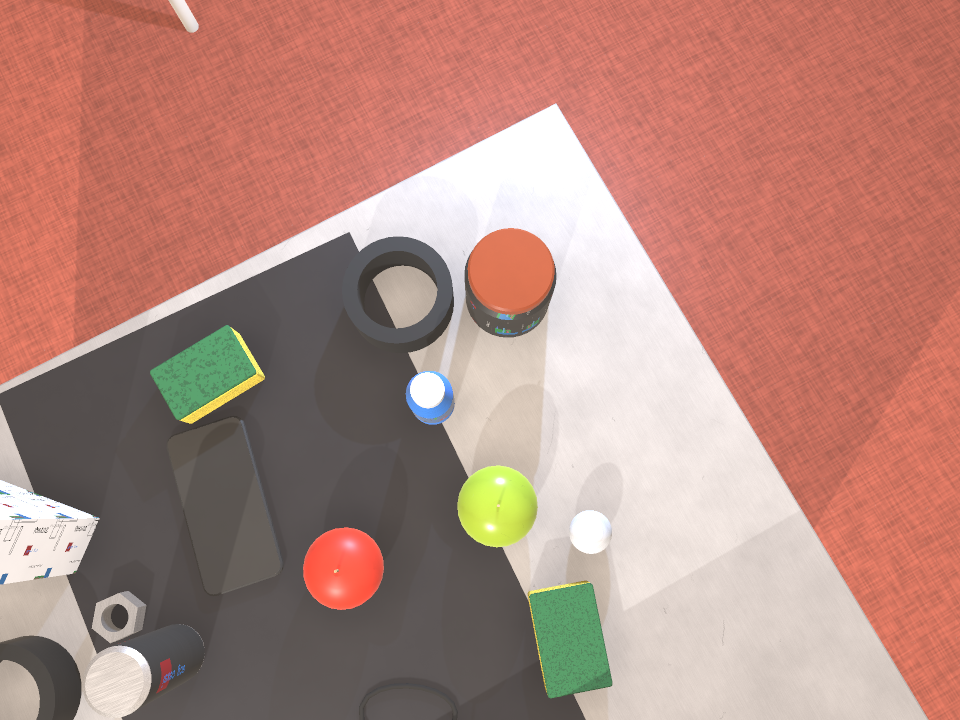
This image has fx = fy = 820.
**Find the depth of the can located at [142, 670].**
Maybe 63.1 cm.

**What distance is there between the ball located at [590, 532] and the can located at [142, 670]?**
approx 38.6 cm

**For this image, determine the depth of point [47, 496].**
Roughly 78.7 cm from the viewpoint.

**Which of the sponge located at [569, 639] and point [152, 293] is at the front, depth-wise?**
The nearer one is the sponge located at [569, 639].

**Camera-to-nut located at [105, 620] range?**
Close to 75.5 cm.

